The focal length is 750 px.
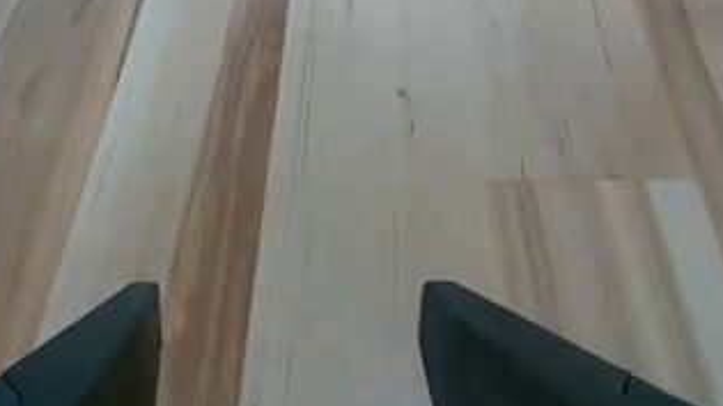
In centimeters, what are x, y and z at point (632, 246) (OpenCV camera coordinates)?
(5.1, 0.8, 15.4)

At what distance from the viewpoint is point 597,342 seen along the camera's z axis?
0.14m

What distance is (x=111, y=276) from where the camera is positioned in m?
0.15

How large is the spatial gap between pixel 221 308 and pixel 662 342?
0.08 meters

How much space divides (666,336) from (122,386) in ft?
0.34

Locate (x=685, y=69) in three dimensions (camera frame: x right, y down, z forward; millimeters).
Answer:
(73, -31, 184)

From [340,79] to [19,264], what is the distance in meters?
0.09

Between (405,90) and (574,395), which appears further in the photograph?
(405,90)

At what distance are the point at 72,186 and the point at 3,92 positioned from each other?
1.82 inches

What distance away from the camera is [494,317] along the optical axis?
96mm

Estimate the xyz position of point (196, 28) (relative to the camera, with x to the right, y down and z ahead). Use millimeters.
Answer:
(-47, -49, 205)

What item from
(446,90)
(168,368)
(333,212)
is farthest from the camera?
(446,90)

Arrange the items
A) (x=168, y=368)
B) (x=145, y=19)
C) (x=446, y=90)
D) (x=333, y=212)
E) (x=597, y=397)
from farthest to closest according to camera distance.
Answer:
(x=145, y=19)
(x=446, y=90)
(x=333, y=212)
(x=168, y=368)
(x=597, y=397)

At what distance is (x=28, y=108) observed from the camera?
7.43 inches

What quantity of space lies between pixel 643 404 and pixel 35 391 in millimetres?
57

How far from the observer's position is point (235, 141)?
0.581ft

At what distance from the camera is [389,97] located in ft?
0.60

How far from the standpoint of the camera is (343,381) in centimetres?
13.8

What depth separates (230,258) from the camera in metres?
0.16

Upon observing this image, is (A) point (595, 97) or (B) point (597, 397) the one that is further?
(A) point (595, 97)

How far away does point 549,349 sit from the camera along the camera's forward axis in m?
0.09

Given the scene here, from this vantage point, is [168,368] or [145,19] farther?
[145,19]

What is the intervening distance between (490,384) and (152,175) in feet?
0.36
